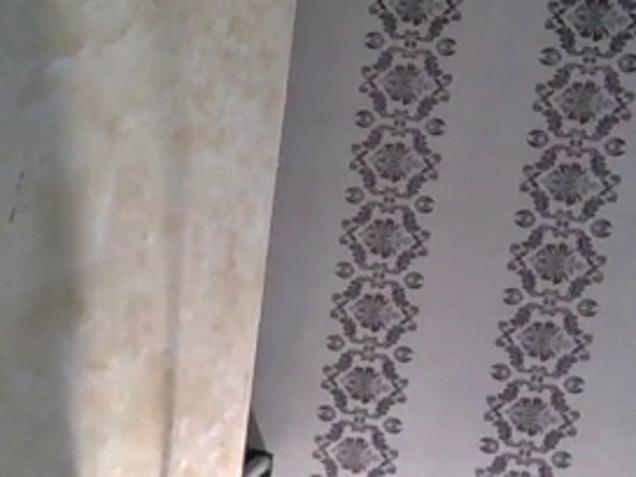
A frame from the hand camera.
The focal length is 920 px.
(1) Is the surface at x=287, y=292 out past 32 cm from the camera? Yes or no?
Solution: yes
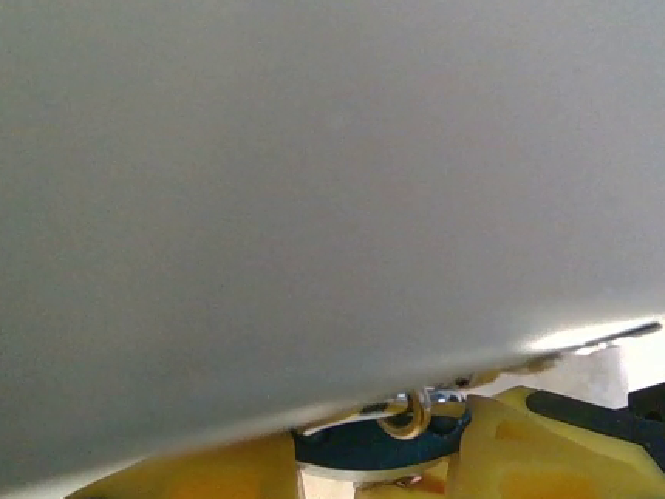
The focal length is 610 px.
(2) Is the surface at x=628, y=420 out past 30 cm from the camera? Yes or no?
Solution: no
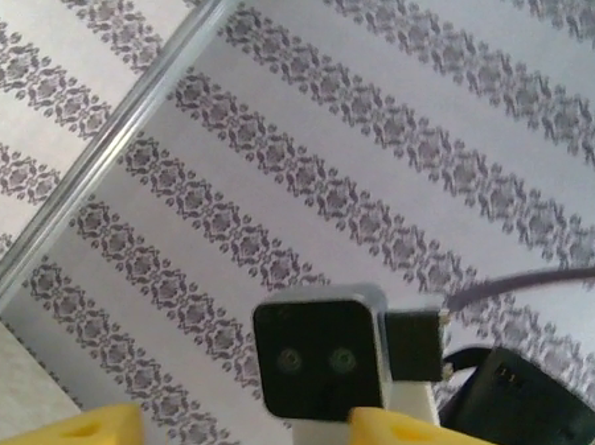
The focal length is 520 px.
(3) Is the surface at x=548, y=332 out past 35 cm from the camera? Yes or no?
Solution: yes
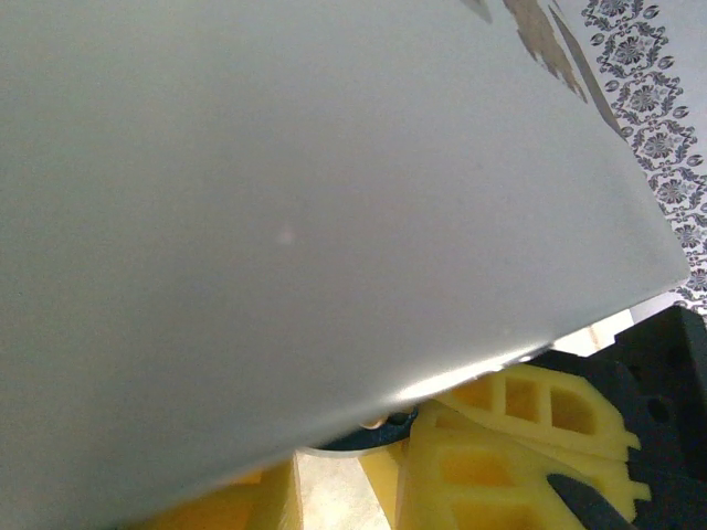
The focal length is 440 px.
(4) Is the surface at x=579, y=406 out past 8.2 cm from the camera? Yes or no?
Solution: yes
